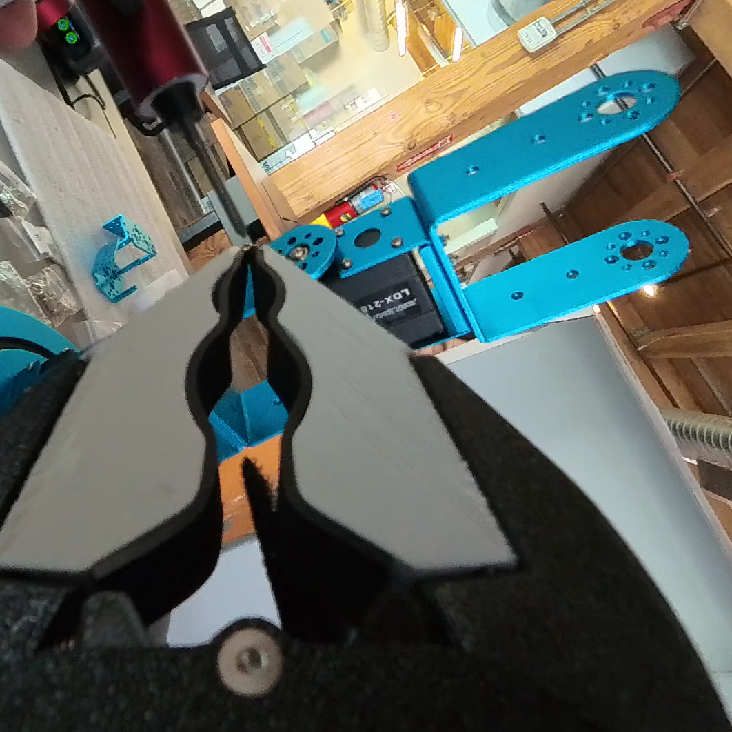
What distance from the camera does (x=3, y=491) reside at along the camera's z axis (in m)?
0.066

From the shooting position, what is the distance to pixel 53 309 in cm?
35.8

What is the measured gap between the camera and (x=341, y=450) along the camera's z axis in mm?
81

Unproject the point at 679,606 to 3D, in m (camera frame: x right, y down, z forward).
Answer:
(0.238, 0.184, 0.532)

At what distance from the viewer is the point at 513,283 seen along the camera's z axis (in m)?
0.198

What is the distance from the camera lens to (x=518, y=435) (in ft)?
0.288

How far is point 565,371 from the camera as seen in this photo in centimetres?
46.8

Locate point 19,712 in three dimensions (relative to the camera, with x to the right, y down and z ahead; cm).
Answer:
(-3.0, 3.0, 4.6)

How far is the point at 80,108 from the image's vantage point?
1.975 feet

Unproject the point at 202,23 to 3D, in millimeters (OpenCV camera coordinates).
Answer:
(-810, -1695, 2439)

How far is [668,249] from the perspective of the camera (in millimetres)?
183

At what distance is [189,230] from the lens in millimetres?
1712
